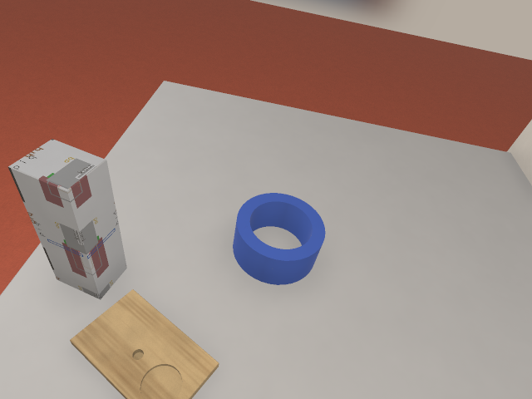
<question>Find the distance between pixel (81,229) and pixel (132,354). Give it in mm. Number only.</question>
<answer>127</answer>
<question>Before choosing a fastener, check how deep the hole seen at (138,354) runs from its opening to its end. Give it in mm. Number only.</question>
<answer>7</answer>
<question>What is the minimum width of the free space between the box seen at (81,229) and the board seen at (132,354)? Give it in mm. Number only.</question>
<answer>19</answer>
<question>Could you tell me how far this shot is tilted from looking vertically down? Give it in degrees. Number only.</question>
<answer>47</answer>
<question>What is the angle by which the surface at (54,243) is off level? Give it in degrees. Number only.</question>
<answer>90</answer>
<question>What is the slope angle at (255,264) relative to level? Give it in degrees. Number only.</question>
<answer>90</answer>
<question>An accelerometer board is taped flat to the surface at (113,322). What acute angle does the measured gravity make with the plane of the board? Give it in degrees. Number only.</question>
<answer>90</answer>
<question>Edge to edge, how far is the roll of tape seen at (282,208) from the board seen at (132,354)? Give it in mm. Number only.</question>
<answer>103</answer>
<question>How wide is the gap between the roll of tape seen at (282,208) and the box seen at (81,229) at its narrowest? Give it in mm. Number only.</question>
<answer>124</answer>
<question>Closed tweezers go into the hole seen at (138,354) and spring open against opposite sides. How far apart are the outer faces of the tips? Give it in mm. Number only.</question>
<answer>10</answer>
